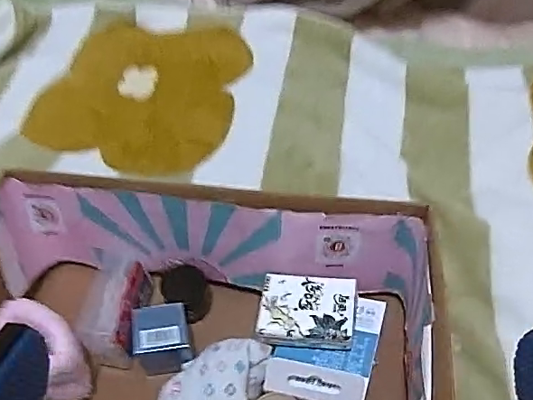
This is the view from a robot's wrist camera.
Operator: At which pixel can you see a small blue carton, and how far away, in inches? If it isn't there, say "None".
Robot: (162, 330), 13.5 inches
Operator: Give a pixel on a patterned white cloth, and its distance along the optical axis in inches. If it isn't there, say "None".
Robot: (210, 384), 12.3 inches
